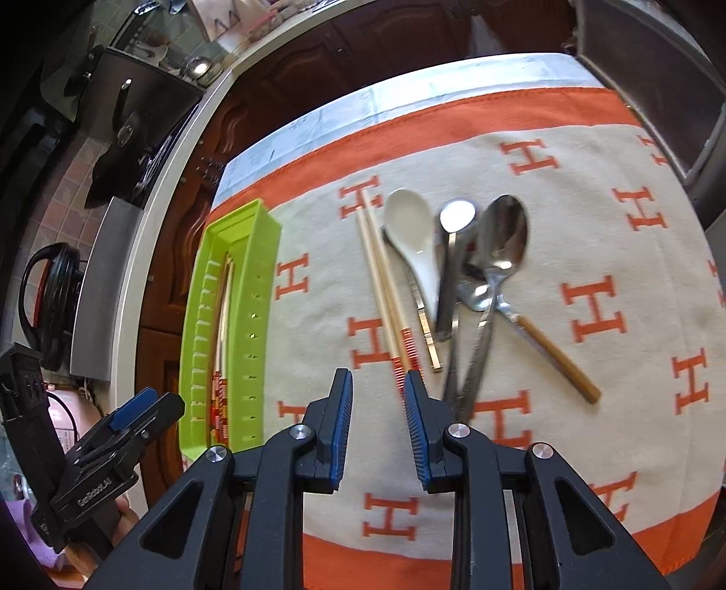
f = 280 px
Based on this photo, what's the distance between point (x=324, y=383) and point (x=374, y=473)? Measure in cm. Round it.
9 cm
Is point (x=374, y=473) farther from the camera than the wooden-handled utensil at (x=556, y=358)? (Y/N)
Y
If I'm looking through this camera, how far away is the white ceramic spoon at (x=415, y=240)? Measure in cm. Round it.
22 cm
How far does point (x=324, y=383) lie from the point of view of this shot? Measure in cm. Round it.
24 cm
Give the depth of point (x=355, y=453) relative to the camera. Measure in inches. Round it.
8 in
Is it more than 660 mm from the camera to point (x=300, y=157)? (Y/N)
N
